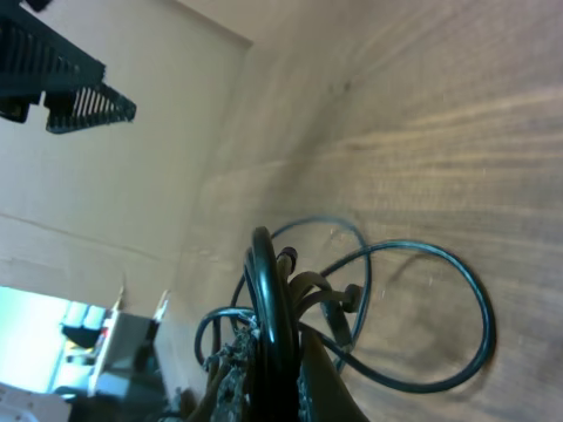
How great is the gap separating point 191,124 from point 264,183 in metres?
0.51

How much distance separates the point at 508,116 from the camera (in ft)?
0.70

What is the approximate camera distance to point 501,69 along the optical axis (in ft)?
0.75

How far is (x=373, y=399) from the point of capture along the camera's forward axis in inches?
9.48

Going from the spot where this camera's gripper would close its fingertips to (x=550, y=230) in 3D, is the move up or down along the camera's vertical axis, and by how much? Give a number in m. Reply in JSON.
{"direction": "up", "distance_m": 0.025}

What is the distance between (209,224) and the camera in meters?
0.78

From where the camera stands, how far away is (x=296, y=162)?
0.47 meters

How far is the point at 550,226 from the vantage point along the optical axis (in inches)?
6.88

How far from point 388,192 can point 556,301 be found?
0.14m

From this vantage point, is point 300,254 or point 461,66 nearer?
point 461,66

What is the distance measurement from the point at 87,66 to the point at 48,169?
0.71 meters

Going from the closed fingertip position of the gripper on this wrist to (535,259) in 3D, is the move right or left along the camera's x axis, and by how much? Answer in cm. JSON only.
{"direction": "right", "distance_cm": 11.8}

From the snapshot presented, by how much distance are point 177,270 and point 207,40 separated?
598 mm

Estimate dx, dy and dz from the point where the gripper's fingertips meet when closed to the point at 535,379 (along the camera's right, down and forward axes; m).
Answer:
(0.108, 0.039, 0.066)

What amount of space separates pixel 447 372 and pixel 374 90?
0.25 metres

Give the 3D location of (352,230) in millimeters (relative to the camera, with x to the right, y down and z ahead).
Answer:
(60, 16, 320)

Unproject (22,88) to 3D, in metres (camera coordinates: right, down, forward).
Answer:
(-0.168, -0.080, 0.249)

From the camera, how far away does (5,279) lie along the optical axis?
2.707 feet

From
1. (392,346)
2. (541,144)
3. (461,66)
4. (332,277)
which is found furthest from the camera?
(332,277)

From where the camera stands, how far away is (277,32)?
0.78 m

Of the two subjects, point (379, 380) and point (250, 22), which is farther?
point (250, 22)

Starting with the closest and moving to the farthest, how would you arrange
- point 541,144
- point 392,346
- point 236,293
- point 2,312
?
point 541,144 → point 392,346 → point 236,293 → point 2,312

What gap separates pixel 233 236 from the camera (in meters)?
0.61

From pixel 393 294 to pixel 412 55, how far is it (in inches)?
8.01

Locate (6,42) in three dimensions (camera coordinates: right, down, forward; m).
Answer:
(-0.174, -0.106, 0.242)

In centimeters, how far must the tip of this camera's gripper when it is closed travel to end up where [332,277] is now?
23.5

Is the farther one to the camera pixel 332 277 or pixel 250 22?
pixel 250 22
